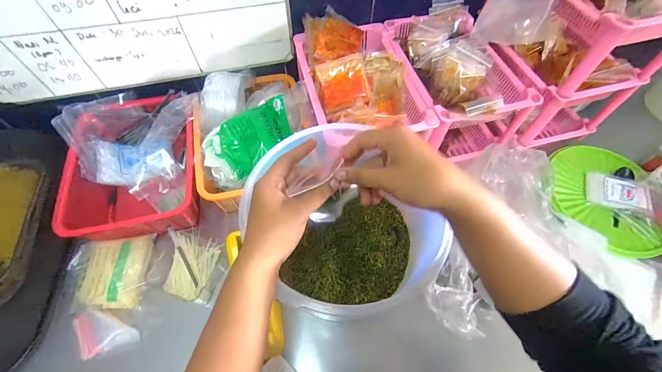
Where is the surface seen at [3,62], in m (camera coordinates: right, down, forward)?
(-0.585, -0.221, 0.545)

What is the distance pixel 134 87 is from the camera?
64.5 cm

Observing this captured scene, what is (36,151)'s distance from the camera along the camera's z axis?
66.1cm

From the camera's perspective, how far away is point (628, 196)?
2.056 ft

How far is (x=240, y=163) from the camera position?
57.1 cm

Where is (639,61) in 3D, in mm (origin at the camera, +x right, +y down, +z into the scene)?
(606, -246, 600)

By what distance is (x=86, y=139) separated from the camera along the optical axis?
61.4 cm

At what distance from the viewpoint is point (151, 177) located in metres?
0.64

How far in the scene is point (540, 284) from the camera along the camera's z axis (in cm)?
27.2

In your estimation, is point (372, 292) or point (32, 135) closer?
point (372, 292)

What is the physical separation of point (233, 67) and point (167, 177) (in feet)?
0.90

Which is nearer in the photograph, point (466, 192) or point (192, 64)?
point (466, 192)

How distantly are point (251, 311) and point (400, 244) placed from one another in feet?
0.94

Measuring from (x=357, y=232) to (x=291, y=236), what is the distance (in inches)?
8.86

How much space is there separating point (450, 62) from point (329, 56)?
21.2cm

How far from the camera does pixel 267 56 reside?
2.198ft

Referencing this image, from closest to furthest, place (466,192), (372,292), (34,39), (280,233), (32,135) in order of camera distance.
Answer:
(466,192) → (280,233) → (372,292) → (34,39) → (32,135)

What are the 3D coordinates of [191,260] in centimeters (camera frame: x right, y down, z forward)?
(-25.1, 13.5, 54.8)

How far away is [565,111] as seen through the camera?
29.17 inches

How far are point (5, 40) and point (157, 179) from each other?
0.32 metres

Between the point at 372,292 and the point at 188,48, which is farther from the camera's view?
the point at 188,48

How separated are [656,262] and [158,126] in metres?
1.02

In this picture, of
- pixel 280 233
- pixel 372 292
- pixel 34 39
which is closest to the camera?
pixel 280 233
